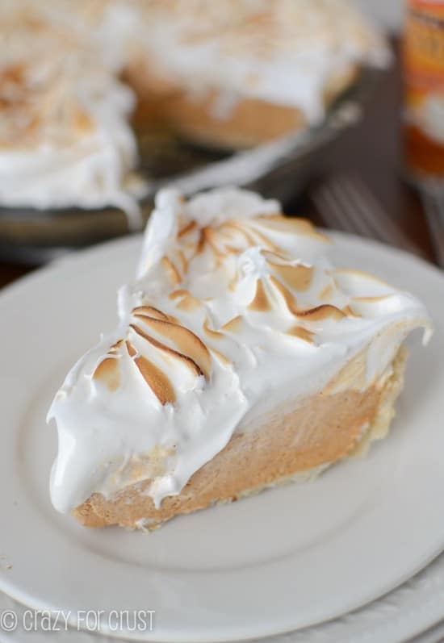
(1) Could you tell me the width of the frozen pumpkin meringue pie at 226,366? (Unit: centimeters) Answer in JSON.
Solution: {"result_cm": 10.0}
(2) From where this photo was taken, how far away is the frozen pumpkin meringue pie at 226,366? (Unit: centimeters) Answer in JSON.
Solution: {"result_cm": 33.3}
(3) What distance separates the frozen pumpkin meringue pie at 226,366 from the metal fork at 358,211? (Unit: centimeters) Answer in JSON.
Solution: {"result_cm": 18.7}
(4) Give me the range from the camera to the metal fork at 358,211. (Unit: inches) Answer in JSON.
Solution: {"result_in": 19.9}
